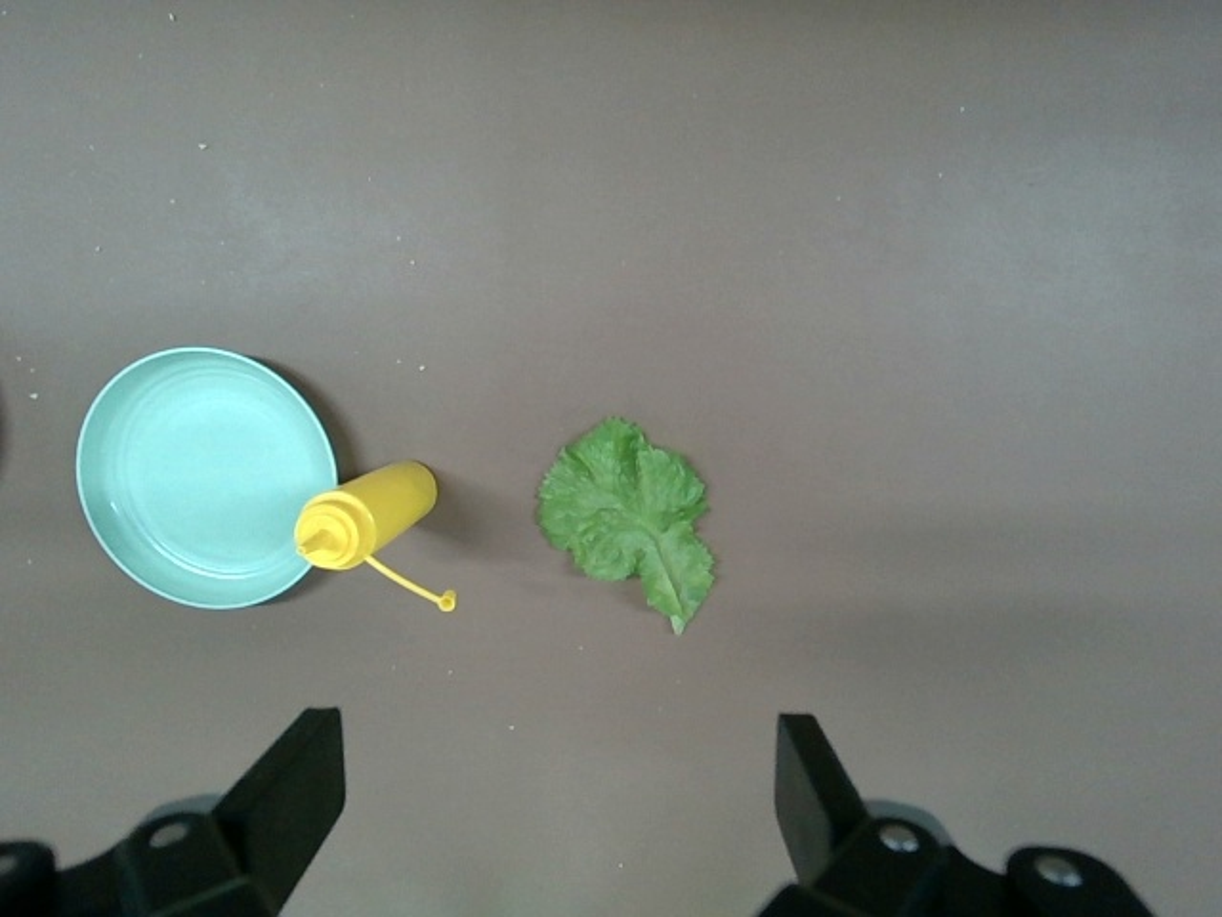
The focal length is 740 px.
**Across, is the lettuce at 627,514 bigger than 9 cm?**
yes

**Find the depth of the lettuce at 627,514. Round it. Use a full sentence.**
From the viewpoint of this photo, the lettuce at 627,514 is 55 cm away.

